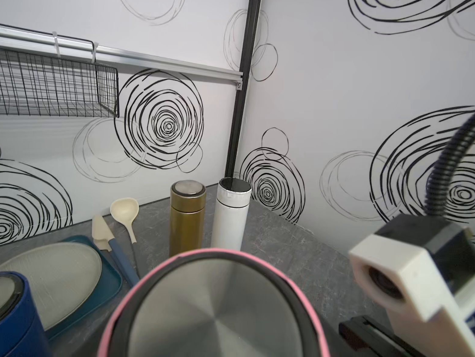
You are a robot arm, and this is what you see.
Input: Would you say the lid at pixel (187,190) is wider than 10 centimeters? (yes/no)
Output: no
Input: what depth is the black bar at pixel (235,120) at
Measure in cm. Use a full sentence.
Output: The distance from the camera to the black bar at pixel (235,120) is 85.9 centimeters.
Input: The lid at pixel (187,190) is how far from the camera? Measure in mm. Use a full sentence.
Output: Measured from the camera, the lid at pixel (187,190) is 345 millimeters away.
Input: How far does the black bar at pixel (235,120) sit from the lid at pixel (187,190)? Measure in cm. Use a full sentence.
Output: The actual distance between the lid at pixel (187,190) and the black bar at pixel (235,120) is close to 58.5 centimeters.
